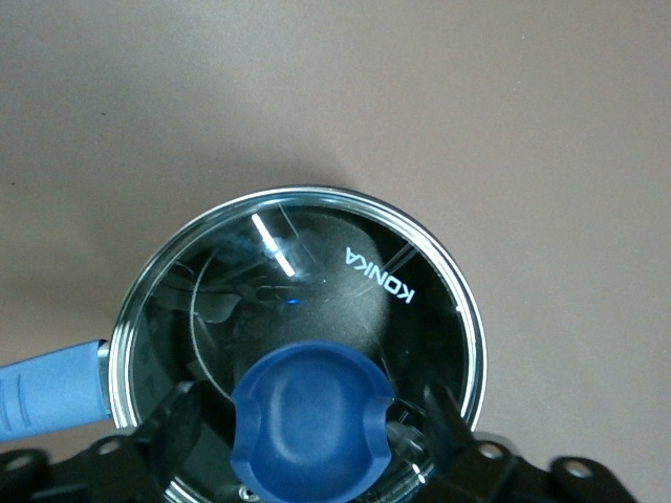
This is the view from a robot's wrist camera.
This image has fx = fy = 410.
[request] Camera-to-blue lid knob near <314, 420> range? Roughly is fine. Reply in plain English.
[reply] It's roughly 140 millimetres from the lens.
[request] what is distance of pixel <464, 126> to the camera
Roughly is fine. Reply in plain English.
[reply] Its depth is about 266 millimetres.
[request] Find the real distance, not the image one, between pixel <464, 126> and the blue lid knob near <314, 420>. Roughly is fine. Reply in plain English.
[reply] roughly 211 millimetres
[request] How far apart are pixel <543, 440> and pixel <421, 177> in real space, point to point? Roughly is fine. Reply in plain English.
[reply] roughly 215 millimetres
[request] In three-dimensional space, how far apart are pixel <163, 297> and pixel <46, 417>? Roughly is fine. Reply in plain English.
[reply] roughly 71 millimetres
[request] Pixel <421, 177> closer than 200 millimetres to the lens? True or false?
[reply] false
